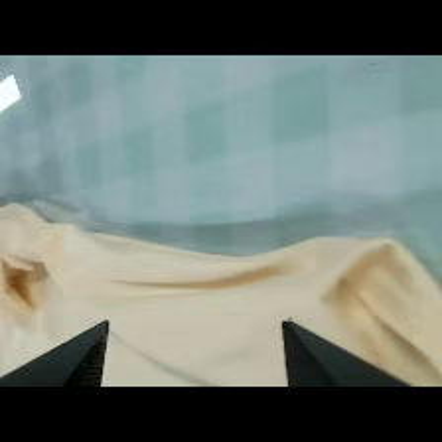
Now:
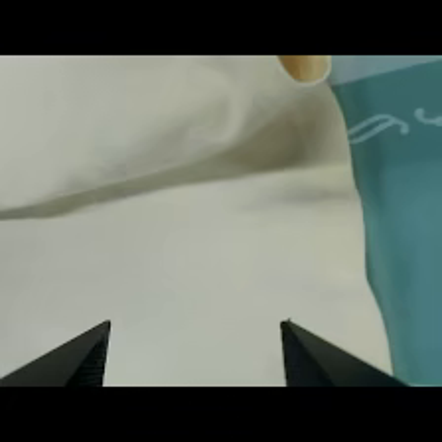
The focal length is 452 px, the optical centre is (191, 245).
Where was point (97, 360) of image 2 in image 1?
on the gripper
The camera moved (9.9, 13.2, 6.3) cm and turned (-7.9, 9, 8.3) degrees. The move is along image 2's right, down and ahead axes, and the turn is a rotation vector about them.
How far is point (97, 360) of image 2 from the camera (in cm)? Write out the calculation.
In image 1: it moves with the camera, so can't triangulate
Depth ≈ 17.4 cm
